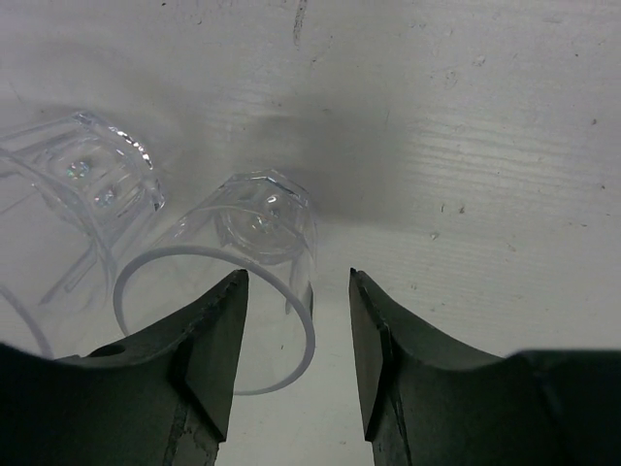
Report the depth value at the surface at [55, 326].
24.3 centimeters or so.
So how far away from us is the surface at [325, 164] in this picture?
Looks like 15.8 centimeters.
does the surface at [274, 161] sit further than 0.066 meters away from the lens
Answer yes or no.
yes
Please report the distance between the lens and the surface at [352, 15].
Its depth is about 12.7 centimeters.
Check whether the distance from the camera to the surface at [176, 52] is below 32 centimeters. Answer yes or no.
yes
